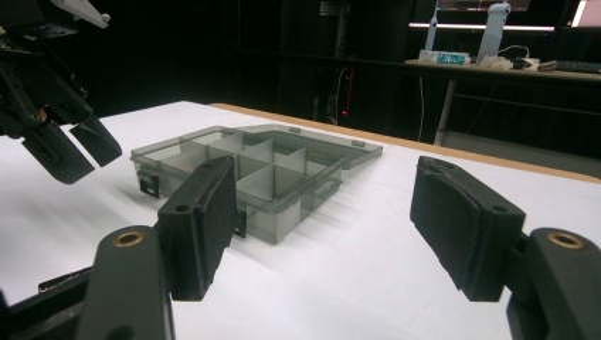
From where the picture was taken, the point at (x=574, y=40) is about 143.9 cm away.
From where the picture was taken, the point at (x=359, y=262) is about 23.9 cm away.
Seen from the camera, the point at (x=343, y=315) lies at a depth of 19.4 cm.
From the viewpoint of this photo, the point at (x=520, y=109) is 152.8 cm away.
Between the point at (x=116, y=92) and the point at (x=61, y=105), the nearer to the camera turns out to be the point at (x=61, y=105).
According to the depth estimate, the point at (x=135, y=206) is 30.5 cm from the camera.
